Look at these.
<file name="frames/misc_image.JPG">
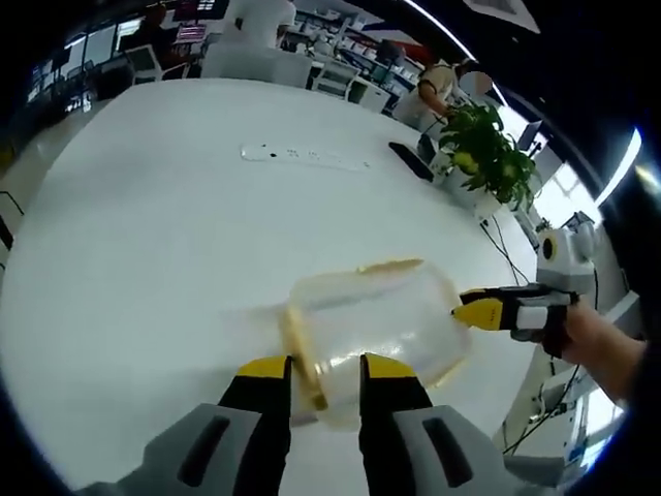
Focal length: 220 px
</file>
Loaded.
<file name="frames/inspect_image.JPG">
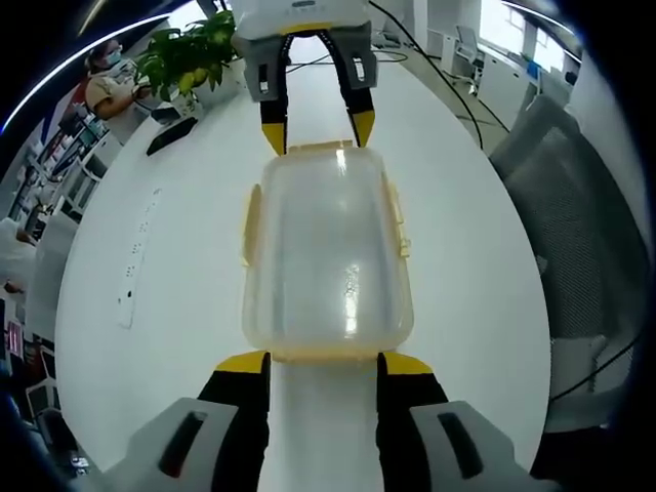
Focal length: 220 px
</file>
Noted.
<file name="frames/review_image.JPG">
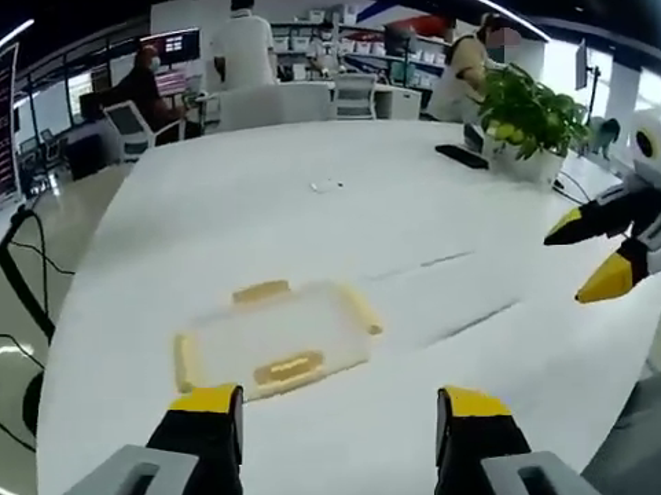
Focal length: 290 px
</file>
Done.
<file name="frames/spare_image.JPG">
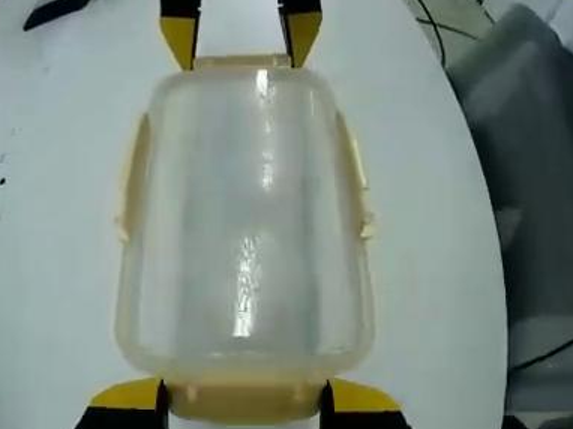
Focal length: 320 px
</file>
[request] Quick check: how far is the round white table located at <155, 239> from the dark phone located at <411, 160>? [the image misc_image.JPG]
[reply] 0.662 meters
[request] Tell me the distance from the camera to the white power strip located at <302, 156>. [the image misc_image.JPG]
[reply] 0.362 meters
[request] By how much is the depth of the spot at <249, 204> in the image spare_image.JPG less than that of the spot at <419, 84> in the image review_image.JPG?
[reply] 4.029 meters
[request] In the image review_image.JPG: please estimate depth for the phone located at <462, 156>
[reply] 0.770 meters
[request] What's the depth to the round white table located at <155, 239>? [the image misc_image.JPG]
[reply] 0.178 meters
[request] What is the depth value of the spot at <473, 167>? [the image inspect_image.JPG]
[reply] 0.249 meters
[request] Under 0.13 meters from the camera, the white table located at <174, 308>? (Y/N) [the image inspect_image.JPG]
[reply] N
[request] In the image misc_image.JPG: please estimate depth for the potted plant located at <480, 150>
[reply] 0.438 meters
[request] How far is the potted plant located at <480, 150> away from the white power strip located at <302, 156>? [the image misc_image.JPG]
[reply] 0.487 meters
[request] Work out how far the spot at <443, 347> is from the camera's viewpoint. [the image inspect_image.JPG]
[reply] 0.165 meters
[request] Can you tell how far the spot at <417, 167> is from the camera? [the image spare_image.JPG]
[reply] 0.313 meters
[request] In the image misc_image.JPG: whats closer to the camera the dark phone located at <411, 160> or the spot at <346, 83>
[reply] the dark phone located at <411, 160>
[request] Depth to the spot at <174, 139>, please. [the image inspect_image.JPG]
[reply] 0.406 meters
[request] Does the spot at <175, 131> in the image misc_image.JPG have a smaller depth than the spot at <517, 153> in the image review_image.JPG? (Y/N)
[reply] Y
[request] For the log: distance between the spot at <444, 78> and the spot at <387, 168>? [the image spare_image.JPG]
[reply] 0.205 meters
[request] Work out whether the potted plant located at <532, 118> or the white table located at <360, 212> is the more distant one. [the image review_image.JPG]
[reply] the potted plant
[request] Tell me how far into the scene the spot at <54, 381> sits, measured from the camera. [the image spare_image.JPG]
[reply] 0.202 meters
